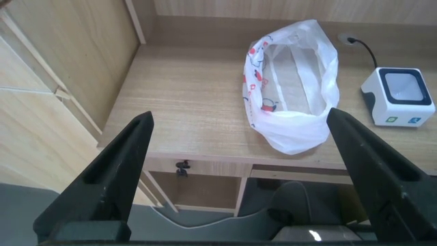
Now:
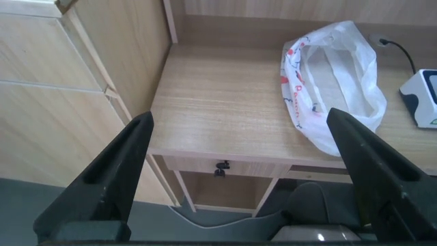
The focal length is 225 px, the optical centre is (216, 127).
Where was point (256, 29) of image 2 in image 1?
[225, 29]
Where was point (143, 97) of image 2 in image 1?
[104, 98]
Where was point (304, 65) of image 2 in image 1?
[269, 64]
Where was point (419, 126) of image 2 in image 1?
[376, 123]
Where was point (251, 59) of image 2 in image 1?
[217, 58]
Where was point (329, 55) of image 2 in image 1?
[295, 53]
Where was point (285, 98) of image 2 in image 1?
[244, 97]
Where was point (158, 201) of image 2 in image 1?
[138, 201]
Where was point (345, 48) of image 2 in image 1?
[310, 47]
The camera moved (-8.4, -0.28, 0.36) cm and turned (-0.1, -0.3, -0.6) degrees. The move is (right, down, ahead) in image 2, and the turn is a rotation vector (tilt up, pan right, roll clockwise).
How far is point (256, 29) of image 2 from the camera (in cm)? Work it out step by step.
Match in image 1: (225, 29)
Lens distortion: small
With the camera's turn undone = (225, 29) rotated by (0.1, 0.3, 0.6) degrees = (227, 29)
Shift in x = 227 - 256 = -29 px
Pixels from centre = 227 - 216 = 11 px
Depth = (focal length × move right - pixels from centre × move ahead) / shift = (225 × (-8.4) - 11 × 0.36) / (-29) = (-1890 - 3.96) / (-29) = -1893.96 / (-29) = 65.3 cm
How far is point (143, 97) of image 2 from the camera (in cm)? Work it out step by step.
Match in image 1: (104, 98)
Lens distortion: small
With the camera's turn undone = (104, 98) rotated by (0.1, 0.3, 0.6) degrees = (106, 97)
Shift in x = 106 - 143 = -37 px
Pixels from centre = 106 - 216 = -110 px
Depth = (focal length × move right - pixels from centre × move ahead) / shift = (225 × (-8.4) - (-110) × 0.36) / (-37) = (-1890 - (-39.6)) / (-37) = -1850.4 / (-37) = 50.0 cm
